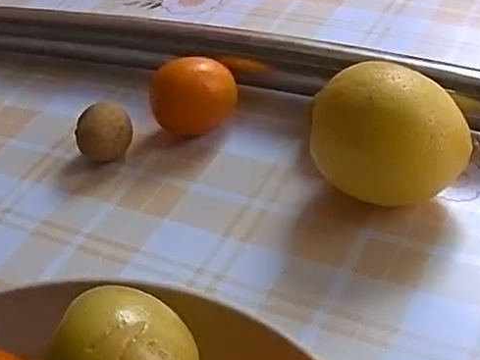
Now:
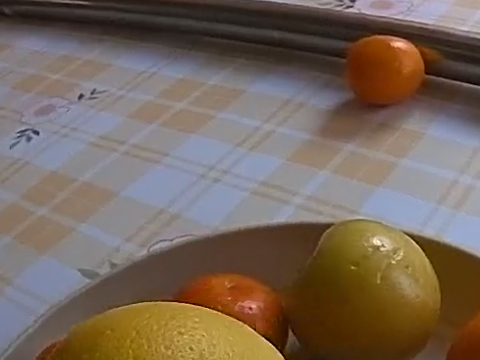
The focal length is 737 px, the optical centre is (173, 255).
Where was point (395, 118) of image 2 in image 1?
[191, 136]
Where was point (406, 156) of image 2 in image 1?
[198, 180]
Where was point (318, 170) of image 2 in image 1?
[103, 202]
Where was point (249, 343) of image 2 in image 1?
moved
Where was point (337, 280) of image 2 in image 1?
[79, 359]
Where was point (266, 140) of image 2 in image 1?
[53, 170]
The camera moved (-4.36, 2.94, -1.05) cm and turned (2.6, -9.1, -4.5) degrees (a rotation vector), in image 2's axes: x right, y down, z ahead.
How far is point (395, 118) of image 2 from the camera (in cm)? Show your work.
Same point in image 1: (191, 136)
Lens distortion: too large to triangulate
Estimated depth ≈ 34.2 cm
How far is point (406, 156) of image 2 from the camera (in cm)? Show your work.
Same point in image 1: (198, 180)
Lens distortion: too large to triangulate
Estimated depth ≈ 31.7 cm
